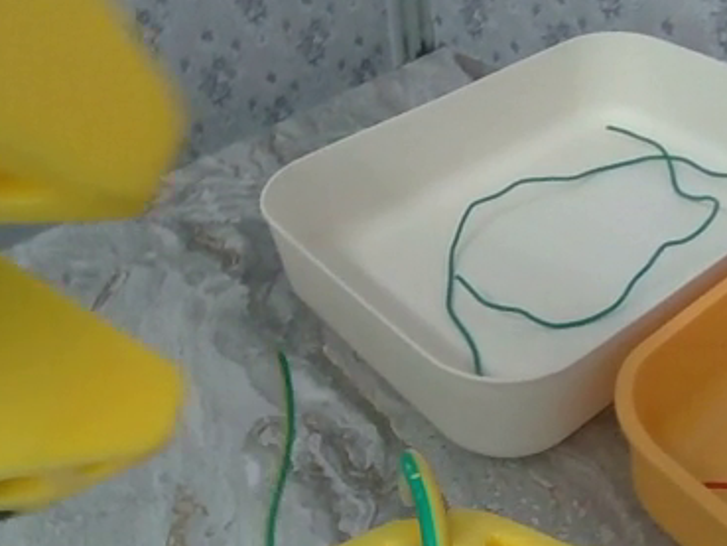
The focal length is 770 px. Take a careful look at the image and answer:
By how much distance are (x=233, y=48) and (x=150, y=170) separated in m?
0.713

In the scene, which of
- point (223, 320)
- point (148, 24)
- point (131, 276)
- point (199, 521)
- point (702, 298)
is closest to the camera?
point (702, 298)

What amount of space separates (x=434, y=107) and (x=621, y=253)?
172 mm

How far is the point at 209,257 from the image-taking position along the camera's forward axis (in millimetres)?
585

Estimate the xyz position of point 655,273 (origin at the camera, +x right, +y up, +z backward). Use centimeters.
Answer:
(19.4, 0.0, -49.6)

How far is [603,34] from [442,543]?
2.020 ft

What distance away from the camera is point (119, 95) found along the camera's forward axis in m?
0.076

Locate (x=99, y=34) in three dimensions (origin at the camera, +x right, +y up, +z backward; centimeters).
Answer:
(-2.5, 2.3, -7.5)

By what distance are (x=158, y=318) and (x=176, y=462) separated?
12.8 centimetres

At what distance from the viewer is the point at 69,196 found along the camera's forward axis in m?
0.073

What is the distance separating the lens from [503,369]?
1.483 feet

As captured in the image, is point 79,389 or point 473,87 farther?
point 473,87

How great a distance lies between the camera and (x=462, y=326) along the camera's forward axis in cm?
48.4

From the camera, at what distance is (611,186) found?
22.82 inches

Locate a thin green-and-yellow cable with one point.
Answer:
(424, 505)

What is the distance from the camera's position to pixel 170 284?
566mm

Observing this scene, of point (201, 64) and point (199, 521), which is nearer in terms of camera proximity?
point (199, 521)

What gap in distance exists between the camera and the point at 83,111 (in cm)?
7.3
